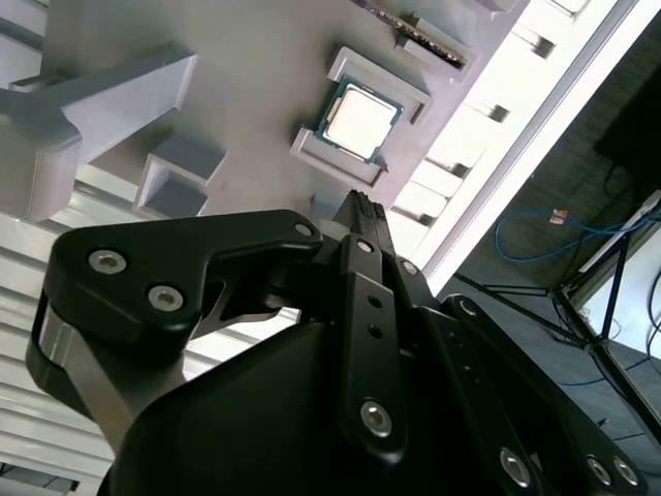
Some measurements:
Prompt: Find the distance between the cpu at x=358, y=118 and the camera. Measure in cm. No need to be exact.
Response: 22

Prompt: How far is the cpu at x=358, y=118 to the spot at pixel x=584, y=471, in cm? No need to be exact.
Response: 19

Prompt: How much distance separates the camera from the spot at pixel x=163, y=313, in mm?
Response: 70

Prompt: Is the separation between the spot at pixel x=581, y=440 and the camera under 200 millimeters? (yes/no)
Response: Yes.

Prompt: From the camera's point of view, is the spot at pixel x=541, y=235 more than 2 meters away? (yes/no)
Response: No.

